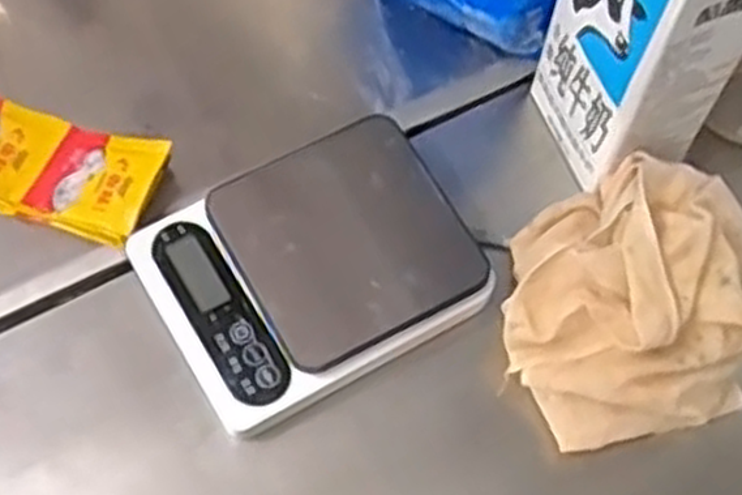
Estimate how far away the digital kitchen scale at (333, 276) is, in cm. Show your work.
Edge pixels: (173, 341), (444, 193)
Actual size: about 17.6 cm
Apparent size = sqrt((444 - 173)^2 + (341 - 193)^2) = 309 px
Focal length: about 980 px
Distance from the camera = focal length * actual size / apparent size = 980 * 17.6 / 309 = 55.8 cm
